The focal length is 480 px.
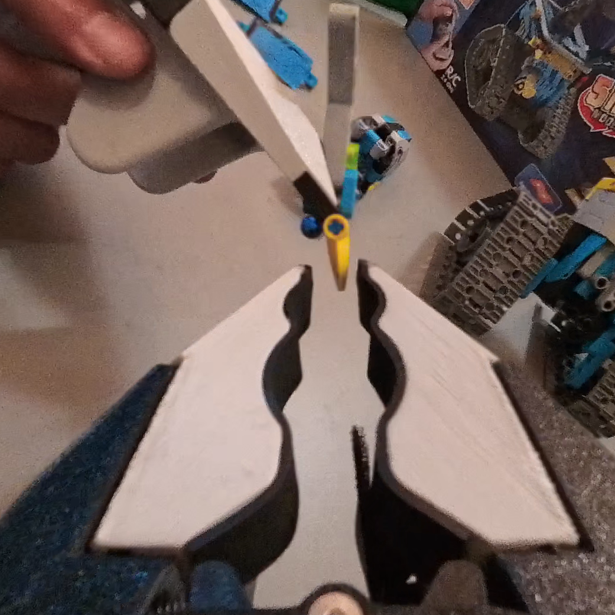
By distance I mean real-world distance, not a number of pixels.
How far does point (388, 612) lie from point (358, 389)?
199 mm

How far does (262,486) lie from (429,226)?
324 mm

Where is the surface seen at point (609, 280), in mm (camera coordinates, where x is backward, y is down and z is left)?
(-273, -16, -183)

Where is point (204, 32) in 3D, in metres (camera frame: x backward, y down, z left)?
(-0.126, -0.070, 0.025)

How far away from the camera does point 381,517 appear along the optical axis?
0.076 metres

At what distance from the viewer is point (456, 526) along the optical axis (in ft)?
0.207

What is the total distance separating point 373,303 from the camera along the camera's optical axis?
0.119m

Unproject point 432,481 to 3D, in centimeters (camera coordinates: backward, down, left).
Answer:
(-6.9, 2.6, -1.9)

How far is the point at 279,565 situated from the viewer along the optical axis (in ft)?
0.607

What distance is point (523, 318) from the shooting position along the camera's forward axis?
0.363m

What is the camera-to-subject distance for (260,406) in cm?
8.5

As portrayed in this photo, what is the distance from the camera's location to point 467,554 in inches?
2.41

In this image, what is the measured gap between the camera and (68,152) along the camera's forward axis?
0.238 metres

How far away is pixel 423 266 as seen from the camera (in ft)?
1.096
